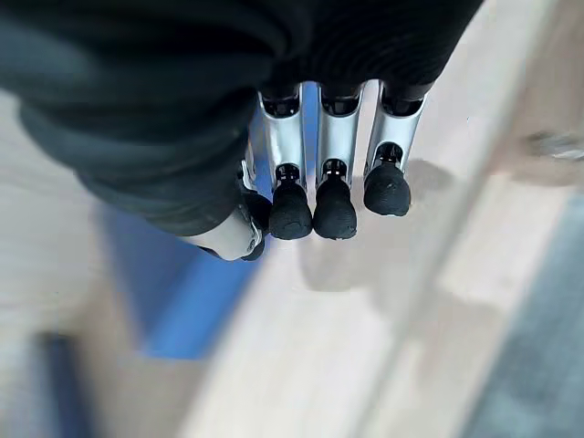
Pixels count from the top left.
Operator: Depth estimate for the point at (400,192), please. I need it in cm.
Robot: 11.1 centimetres
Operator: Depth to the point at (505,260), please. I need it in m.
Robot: 0.189 metres
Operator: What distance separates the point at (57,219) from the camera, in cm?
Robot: 32.5 centimetres
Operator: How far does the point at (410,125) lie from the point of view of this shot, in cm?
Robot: 10.9 centimetres
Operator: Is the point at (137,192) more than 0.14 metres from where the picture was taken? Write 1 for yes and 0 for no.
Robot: 0
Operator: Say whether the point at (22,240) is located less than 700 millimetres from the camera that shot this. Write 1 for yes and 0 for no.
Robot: 1
